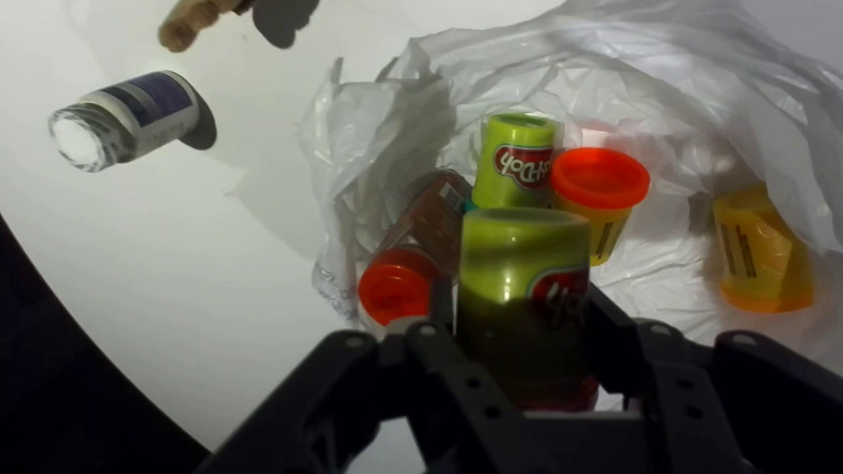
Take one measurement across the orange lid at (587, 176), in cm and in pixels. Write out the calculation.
Real size ~ 4.9 cm
Opposite edges: (551, 173), (648, 183)
Size in the image = sqrt((648 - 551)**2 + (183 - 173)**2) = 98 px
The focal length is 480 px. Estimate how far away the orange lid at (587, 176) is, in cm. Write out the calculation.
Distance from the camera = focal length * real size / size in the image = 480 * 4.9 / 98 = 24.0 cm
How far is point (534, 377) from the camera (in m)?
0.136
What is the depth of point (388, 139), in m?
0.222
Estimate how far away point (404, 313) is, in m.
0.247
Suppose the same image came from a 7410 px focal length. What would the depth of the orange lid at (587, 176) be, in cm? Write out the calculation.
Distance from the camera = focal length * real size / size in the image = 7410 * 4.9 / 98 = 370.5 cm
